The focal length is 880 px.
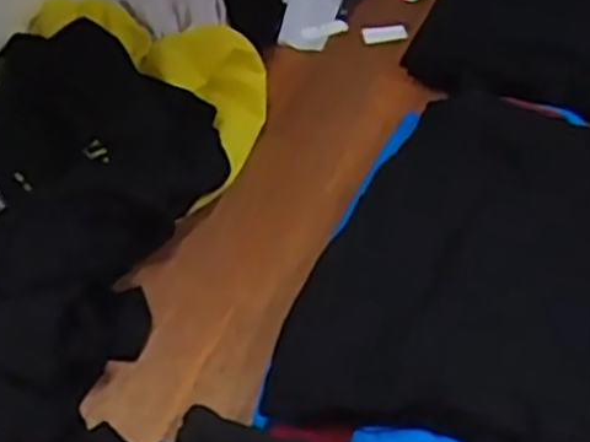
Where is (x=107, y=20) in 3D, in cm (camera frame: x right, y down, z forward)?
(-24.0, -25.8, 114.6)

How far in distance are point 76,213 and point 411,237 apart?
37.8 centimetres

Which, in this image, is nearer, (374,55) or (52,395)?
(52,395)

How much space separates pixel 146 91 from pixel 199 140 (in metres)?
0.088

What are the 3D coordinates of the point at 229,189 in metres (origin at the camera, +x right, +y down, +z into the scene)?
(-0.083, -0.040, 1.126)

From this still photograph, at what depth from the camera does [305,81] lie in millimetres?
1269

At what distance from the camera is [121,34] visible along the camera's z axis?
1151mm

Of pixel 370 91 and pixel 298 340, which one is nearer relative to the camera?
pixel 298 340

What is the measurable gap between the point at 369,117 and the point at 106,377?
0.541 m

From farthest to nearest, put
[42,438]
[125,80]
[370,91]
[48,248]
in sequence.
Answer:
[370,91] → [125,80] → [48,248] → [42,438]

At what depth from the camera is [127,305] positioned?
94.2 centimetres

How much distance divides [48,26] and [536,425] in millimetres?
804

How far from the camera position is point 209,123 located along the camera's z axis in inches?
44.85

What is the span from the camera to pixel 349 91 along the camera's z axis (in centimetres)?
126.0

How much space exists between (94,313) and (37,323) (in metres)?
0.064

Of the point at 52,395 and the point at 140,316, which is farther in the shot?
the point at 140,316

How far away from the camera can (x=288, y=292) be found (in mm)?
948

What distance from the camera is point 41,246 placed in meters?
0.898

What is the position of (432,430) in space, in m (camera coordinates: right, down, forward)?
(0.122, 0.186, 0.775)

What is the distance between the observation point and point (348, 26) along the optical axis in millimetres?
1378

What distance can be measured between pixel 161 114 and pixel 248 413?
0.414m

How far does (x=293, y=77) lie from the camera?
4.182 feet

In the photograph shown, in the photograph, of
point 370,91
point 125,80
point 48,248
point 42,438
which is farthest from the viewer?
point 370,91
